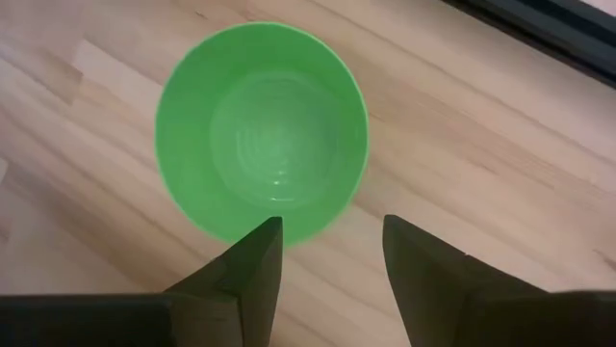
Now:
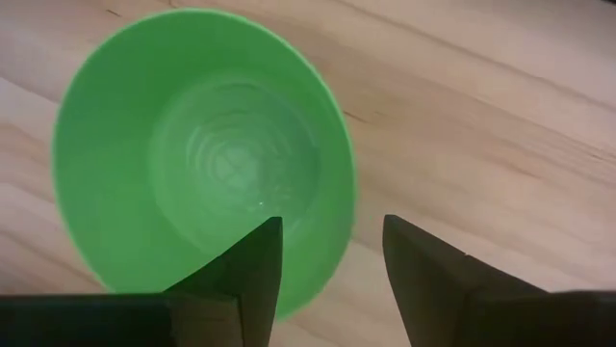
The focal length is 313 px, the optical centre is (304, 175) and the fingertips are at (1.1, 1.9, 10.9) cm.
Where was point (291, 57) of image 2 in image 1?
[338, 67]
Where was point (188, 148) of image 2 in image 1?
[237, 125]
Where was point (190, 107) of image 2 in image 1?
[244, 93]
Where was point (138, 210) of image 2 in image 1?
[199, 165]
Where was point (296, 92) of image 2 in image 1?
[329, 90]
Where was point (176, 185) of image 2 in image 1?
[225, 152]
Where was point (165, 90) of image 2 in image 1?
[233, 78]
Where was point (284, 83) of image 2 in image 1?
[321, 83]
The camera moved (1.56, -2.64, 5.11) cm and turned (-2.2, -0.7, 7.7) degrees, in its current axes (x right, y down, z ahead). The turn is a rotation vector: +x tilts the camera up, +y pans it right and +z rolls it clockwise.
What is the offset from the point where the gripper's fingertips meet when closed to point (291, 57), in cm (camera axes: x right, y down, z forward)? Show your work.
In image 1: (338, 67)
Lens distortion: small
Corrected for the turn = (338, 67) rotated by (2.2, 0.7, -7.7) degrees = (327, 49)
Parallax in x = 327 - 291 = 36 px
Pixels from centre = 327 - 304 = 23 px
Depth = (focal length * move right - pixels from centre * move ahead) / parallax = (313 * 1.56 - 23 * 5.11) / 36 = (488.28 - 117.53) / 36 = 370.75 / 36 = 10.3 cm
Right of the camera = (x - centre x) * depth / focal length = (291 - 304) * 10.3 / 313 = -0.4 cm
Down from the camera = (y - centre y) * depth / focal length = (57 - 175) * 10.3 / 313 = -3.9 cm
Offset = (right, down, depth) - fingertips = (-0.4, -3.9, 10.3) - (1.1, 1.9, 10.9) = (-1.5, -5.8, -0.6) cm
If I closed now, would that point be between the fingertips? no
